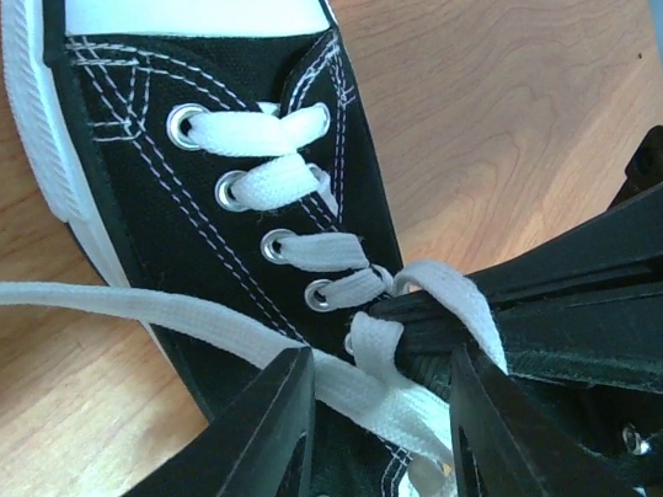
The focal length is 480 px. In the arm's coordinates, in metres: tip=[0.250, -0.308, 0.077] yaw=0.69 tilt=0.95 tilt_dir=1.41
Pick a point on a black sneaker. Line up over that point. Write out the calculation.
Black sneaker: at (183, 94)
Where the gripper would land: (366, 373)
Gap right in the picture ~ -0.032 m
Gap up in the picture ~ 0.057 m
Picture right, in the arm's axes = (cos(yaw), sin(yaw)) = (cos(0.69), sin(0.69)) = (0.771, 0.637)
Picture up, in the arm's axes = (-sin(yaw), cos(yaw)) = (-0.637, 0.771)
Move = gap right * picture right + gap up * picture up = -0.032 * (0.771, 0.637) + 0.057 * (-0.637, 0.771) = (-0.061, 0.024) m
Goal = tip + move = (0.250, -0.308) + (-0.061, 0.024) = (0.189, -0.284) m
Distance to move = sqrt((-0.061)**2 + 0.024**2) = 0.066 m
Lined up before moving (within 0.02 m)? 0.066 >= 0.02, so no
